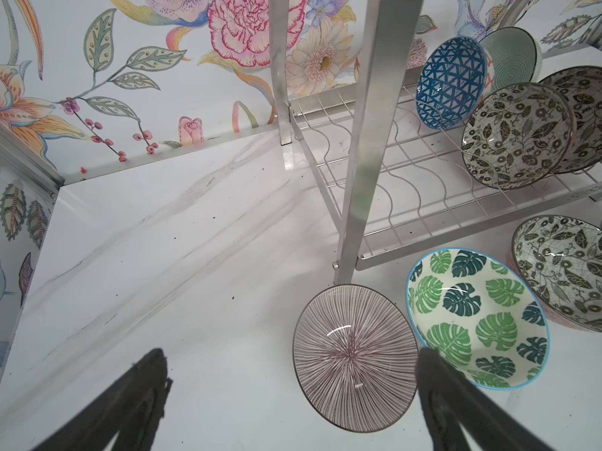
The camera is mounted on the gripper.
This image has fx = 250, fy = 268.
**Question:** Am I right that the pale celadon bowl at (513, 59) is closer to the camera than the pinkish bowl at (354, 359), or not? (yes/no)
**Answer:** no

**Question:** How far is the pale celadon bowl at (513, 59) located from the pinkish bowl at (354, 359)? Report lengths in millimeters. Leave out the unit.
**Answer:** 441

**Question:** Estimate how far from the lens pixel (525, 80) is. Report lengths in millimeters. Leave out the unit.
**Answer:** 355

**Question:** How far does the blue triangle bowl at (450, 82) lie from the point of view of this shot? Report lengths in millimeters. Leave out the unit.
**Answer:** 398

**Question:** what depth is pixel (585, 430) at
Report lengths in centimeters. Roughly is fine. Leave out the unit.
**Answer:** 25

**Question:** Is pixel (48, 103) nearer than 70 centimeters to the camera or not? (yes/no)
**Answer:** yes

